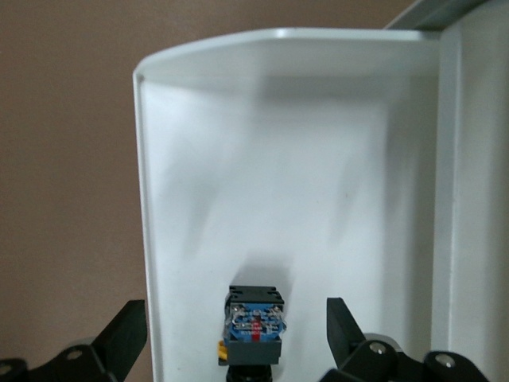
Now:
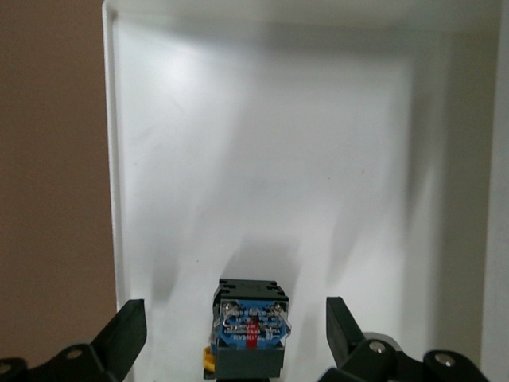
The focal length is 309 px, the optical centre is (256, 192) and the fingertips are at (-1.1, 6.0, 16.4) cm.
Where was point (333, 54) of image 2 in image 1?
[319, 100]
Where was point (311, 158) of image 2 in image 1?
[303, 186]
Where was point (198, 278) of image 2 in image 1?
[212, 285]
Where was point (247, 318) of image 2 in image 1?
[252, 317]
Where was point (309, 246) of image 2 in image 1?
[302, 258]
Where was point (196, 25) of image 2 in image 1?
[207, 82]
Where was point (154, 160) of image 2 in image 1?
[175, 191]
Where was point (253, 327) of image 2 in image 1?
[256, 324]
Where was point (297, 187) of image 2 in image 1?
[291, 210]
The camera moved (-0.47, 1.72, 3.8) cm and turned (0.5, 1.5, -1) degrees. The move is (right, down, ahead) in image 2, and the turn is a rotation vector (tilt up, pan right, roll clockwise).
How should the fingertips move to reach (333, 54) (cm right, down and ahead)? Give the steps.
Match in image 1: (319, 100)
Lens distortion: small
With the camera's turn undone = (319, 100) rotated by (-0.5, -1.5, 1) degrees = (312, 104)
Shift in y = 104 − 54 = 50 px
Pixels from centre = 104 − 192 = -88 px
Depth = (focal length × move down − pixels from centre × move ahead) ÷ shift = (309 × 1.72 − (-88) × 3.8) ÷ 50 = (531.48 − (-334.4)) ÷ 50 = 865.88 ÷ 50 = 17.3 cm
Right of the camera = (x − centre x) × depth ÷ focal length = (333 − 256) × 17.3 ÷ 309 = 4.3 cm
Down from the camera = (y − centre y) × depth ÷ focal length = (54 − 192) × 17.3 ÷ 309 = -7.7 cm
From the fingertips = (right, down, depth) − fingertips = (4.3, -7.7, 17.3) − (-1.1, 6.0, 16.4) = (5.4, -13.7, 0.9) cm
Between the fingers? no
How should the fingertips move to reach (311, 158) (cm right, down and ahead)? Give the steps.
Match in image 1: (303, 186)
Lens distortion: small
With the camera's turn undone = (303, 186) rotated by (-0.5, -1.5, 1) degrees = (295, 189)
Shift in y = 189 − 158 = 31 px
Pixels from centre = 189 − 192 = -3 px
Depth = (focal length × move down − pixels from centre × move ahead) ÷ shift = (309 × 1.72 − (-3) × 3.8) ÷ 31 = (531.48 − (-11.4)) ÷ 31 = 542.88 ÷ 31 = 17.5 cm
Right of the camera = (x − centre x) × depth ÷ focal length = (311 − 256) × 17.5 ÷ 309 = 3.1 cm
Down from the camera = (y − centre y) × depth ÷ focal length = (158 − 192) × 17.5 ÷ 309 = -1.9 cm
From the fingertips = (right, down, depth) − fingertips = (3.1, -1.9, 17.5) − (-1.1, 6.0, 16.4) = (4.2, -7.9, 1.1) cm
Between the fingers? no
